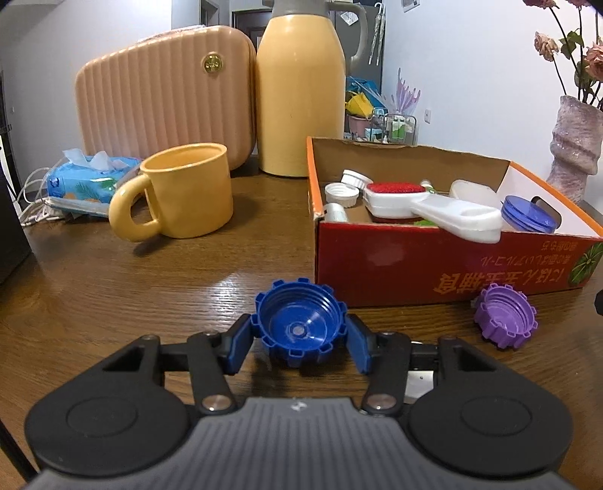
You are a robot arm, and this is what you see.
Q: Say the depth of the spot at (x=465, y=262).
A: Depth: 171mm.
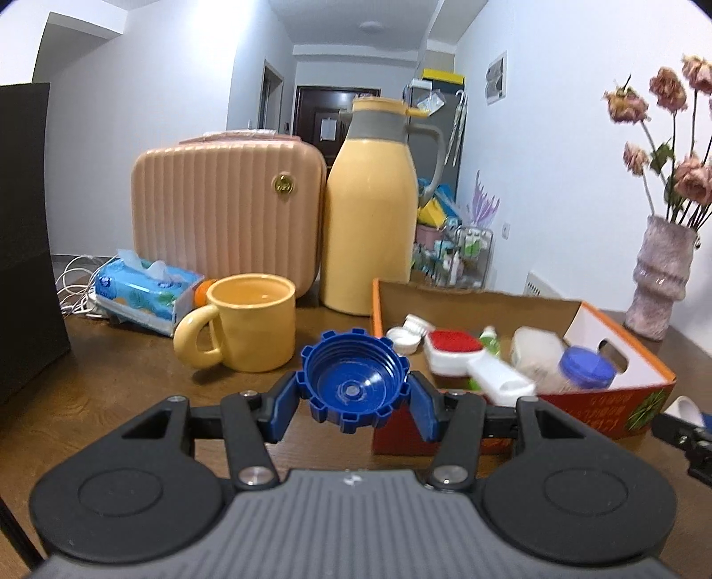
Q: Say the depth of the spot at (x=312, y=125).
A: Depth: 4260mm.
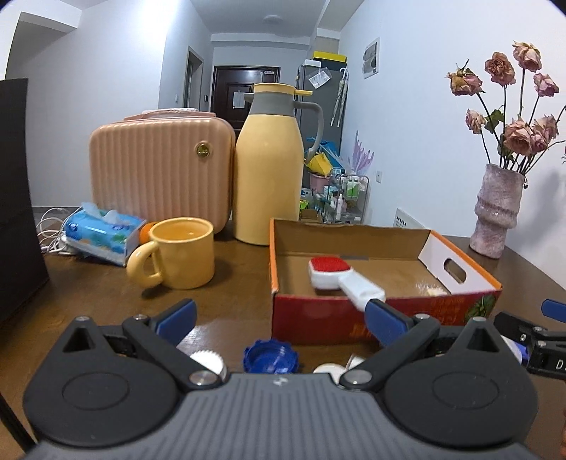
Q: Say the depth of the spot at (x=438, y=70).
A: Depth: 1014mm.
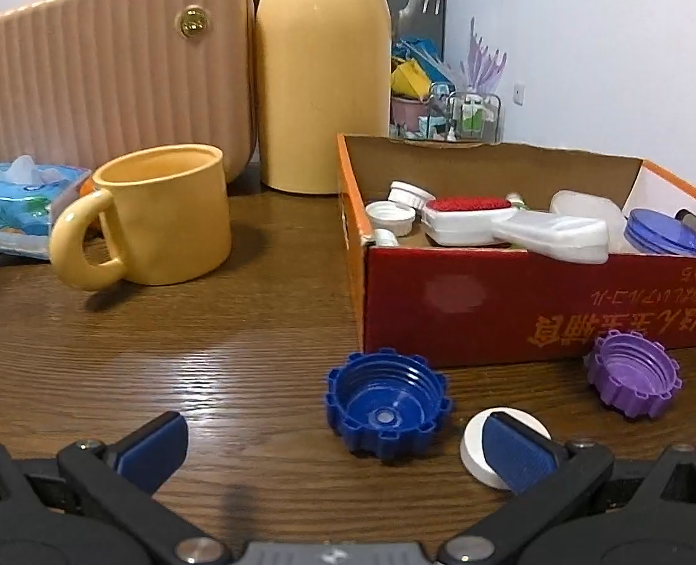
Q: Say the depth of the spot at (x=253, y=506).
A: Depth: 164mm.
